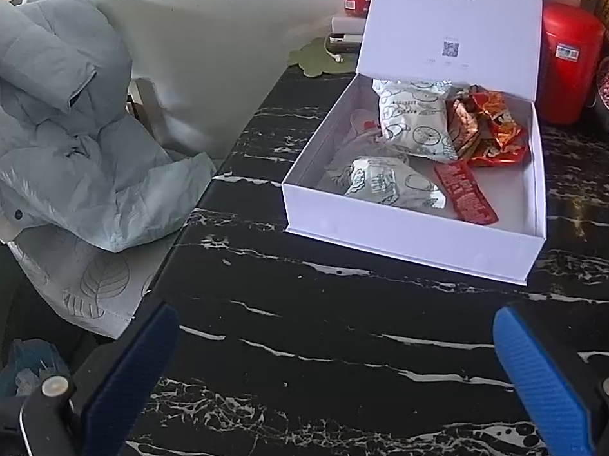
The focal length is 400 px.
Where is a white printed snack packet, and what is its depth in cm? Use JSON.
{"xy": [412, 109], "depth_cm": 40.5}
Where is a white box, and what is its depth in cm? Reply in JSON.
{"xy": [455, 10], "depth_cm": 45.0}
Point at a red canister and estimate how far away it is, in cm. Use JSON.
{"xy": [573, 33], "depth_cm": 39.8}
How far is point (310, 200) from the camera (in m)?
0.331
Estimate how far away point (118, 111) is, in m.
0.823
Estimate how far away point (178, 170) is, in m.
0.777
